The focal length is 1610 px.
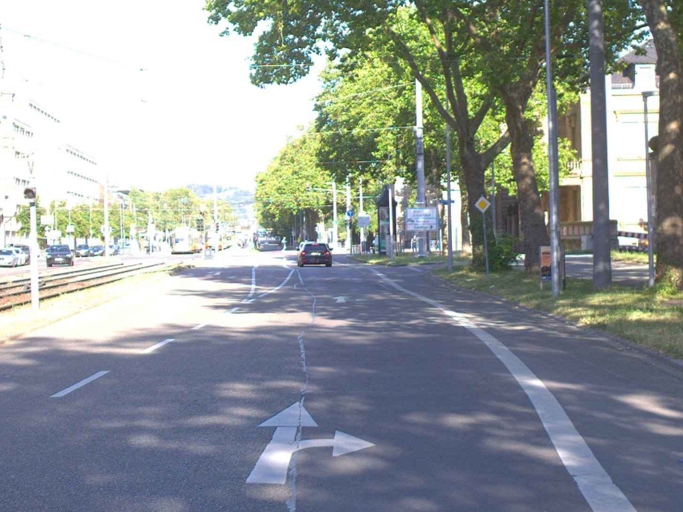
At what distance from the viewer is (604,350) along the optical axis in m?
23.6

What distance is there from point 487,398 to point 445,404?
33.9 inches

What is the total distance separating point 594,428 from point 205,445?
3.56 metres

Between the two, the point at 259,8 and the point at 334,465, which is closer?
the point at 334,465

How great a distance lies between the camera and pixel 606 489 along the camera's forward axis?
34.7 ft

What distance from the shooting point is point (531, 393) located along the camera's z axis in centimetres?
1690

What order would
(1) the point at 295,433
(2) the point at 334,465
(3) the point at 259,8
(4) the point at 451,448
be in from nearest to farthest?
1. (2) the point at 334,465
2. (4) the point at 451,448
3. (1) the point at 295,433
4. (3) the point at 259,8

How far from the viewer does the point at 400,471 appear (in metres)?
11.4

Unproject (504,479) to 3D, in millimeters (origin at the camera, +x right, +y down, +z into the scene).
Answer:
(1118, 1525, 11007)

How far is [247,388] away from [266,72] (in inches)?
1234

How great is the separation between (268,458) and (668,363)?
10097mm

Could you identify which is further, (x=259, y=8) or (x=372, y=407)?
(x=259, y=8)

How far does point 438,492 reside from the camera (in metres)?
10.4

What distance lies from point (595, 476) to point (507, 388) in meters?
6.35

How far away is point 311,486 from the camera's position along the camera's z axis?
415 inches

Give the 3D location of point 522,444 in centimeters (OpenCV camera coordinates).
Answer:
(145, 150, 1282)

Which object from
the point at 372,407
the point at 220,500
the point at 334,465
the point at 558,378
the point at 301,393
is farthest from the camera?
the point at 558,378

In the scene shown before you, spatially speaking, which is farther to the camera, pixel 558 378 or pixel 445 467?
pixel 558 378

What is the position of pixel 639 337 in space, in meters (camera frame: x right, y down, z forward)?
(4.60, 1.24, 24.79)

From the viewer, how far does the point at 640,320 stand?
2778cm

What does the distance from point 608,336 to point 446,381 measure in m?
8.95

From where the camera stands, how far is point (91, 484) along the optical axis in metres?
10.6

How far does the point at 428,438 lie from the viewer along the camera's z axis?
13.2 m
